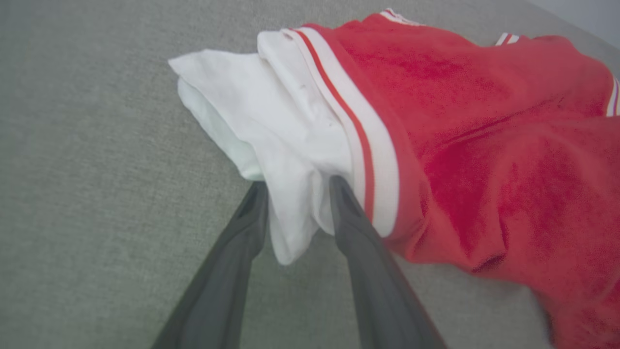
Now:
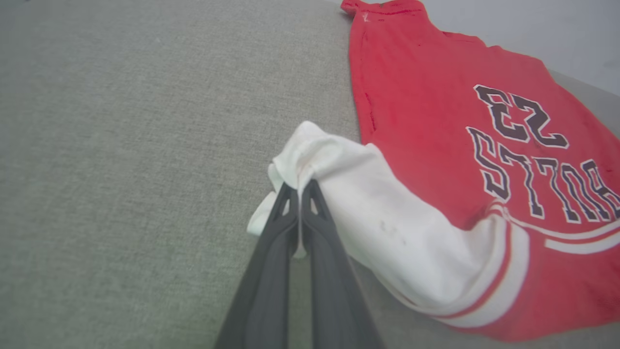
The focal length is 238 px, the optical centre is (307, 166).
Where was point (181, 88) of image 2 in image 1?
[191, 37]
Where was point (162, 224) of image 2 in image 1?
[170, 194]
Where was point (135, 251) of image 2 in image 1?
[143, 222]
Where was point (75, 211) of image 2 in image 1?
[79, 174]
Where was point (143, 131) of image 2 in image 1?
[148, 87]
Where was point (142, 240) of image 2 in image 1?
[150, 211]
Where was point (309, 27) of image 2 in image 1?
out of view
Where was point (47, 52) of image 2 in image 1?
out of view
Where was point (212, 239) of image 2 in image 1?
[223, 214]
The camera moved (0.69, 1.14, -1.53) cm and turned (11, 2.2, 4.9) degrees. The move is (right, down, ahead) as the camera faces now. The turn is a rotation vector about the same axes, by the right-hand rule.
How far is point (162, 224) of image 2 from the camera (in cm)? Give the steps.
Same point in image 1: (170, 194)
Lens distortion: small
Corrected for the turn = (170, 194) rotated by (-11, -2.2, -4.9) degrees = (156, 256)
Disparity in y = 256 − 224 = 32 px
Pixels from centre = 256 − 166 = 90 px
Depth = (focal length × move down − pixels from centre × move ahead) ÷ disparity = (238 × 1.14 − 90 × (-1.53)) ÷ 32 = (271.32 − (-137.7)) ÷ 32 = 409.02 ÷ 32 = 12.8 cm
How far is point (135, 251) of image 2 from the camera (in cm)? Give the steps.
Same point in image 1: (143, 222)
Lens distortion: small
Corrected for the turn = (143, 222) rotated by (-11, -2.2, -4.9) degrees = (124, 292)
Disparity in y = 292 − 251 = 41 px
Pixels from centre = 292 − 166 = 126 px
Depth = (focal length × move down − pixels from centre × move ahead) ÷ disparity = (238 × 1.14 − 126 × (-1.53)) ÷ 41 = (271.32 − (-192.78)) ÷ 41 = 464.1 ÷ 41 = 11.3 cm
